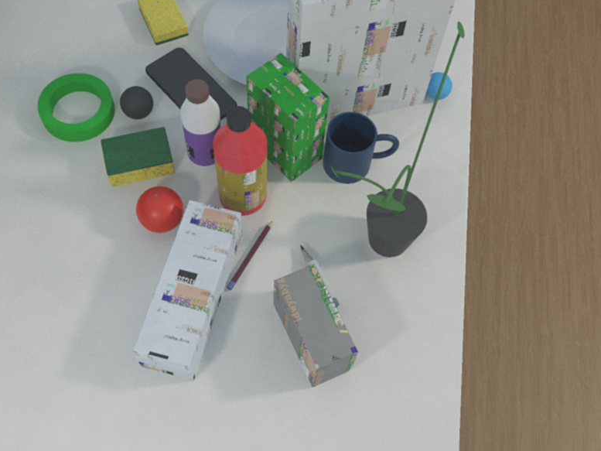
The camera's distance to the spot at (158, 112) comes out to 112 cm.
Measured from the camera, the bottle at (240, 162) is 93 cm away.
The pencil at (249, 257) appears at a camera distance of 101 cm.
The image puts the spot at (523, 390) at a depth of 164 cm.
